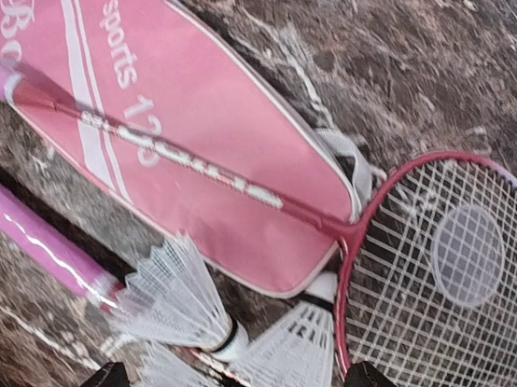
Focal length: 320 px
If a crop mistakenly cut the feather shuttlecock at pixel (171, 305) out of the photo, which half was kept, left or right?
right

Viewed in portrait after a clockwise quarter-turn, does the feather shuttlecock lie toward the top or bottom?
top

